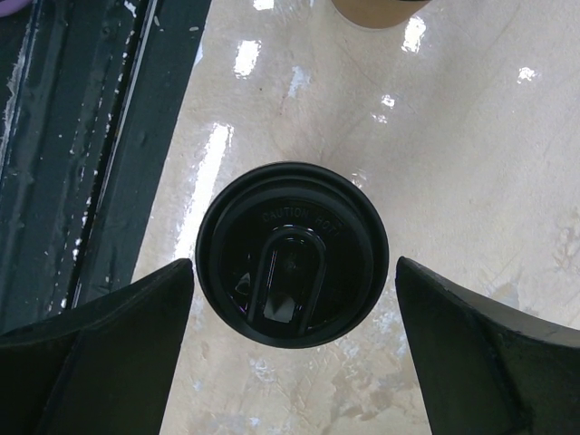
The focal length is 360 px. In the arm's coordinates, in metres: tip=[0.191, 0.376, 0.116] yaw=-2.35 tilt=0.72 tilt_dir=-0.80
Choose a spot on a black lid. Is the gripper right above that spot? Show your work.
Black lid: at (293, 248)
Spot straight below the gripper: (293, 263)
Error right in the image ~ 0.000 m
Error up in the image ~ 0.006 m
Image right, in the arm's axes = (cos(yaw), sin(yaw)) = (cos(-2.35), sin(-2.35)) = (-0.703, -0.711)
Image up, in the arm's axes = (-sin(yaw), cos(yaw)) = (0.711, -0.703)
Move = error right * image right + error up * image up = 0.000 * (-0.703, -0.711) + 0.006 * (0.711, -0.703) = (0.004, -0.004) m
Goal = tip + move = (0.191, 0.376) + (0.004, -0.004) = (0.195, 0.372) m
Distance to move = sqrt(0.004**2 + (-0.004)**2) = 0.006 m
Lined up (within 0.02 m)? 0.006 < 0.02, so yes
